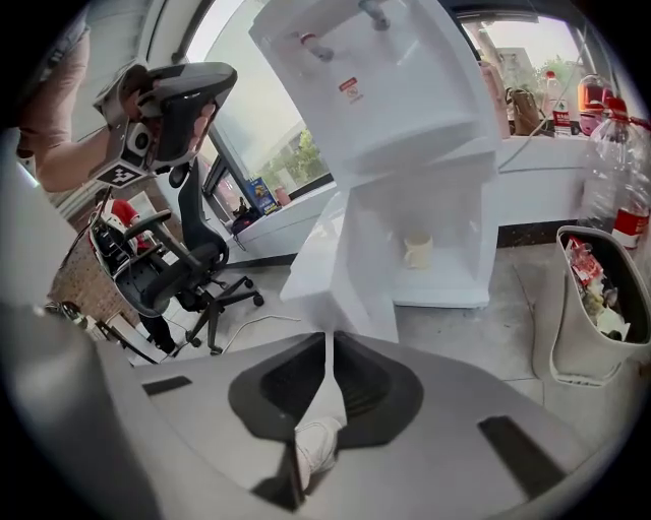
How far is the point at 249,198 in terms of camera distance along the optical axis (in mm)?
1267

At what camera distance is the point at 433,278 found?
415 millimetres

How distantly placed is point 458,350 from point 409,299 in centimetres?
19.9

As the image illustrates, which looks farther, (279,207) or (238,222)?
(238,222)

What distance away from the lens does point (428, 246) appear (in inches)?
15.56

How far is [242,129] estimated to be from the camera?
92.4cm

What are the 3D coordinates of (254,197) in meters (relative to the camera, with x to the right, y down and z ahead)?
(-0.535, -0.453, 1.044)

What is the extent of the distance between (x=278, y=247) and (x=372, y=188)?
949mm

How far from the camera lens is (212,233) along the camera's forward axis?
29.60 inches

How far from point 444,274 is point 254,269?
1.539m

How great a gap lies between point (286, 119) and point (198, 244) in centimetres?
95.5

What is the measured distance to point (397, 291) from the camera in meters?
0.470

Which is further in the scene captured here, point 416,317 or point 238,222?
point 238,222

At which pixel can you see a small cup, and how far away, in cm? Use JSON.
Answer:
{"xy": [414, 252], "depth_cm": 41.4}

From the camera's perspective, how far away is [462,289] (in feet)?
1.169

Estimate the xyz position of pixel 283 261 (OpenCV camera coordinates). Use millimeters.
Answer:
(-345, 25, 1196)

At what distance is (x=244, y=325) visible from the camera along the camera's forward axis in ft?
2.662

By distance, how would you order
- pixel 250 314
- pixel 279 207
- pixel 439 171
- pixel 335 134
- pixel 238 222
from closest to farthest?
pixel 439 171, pixel 335 134, pixel 250 314, pixel 279 207, pixel 238 222
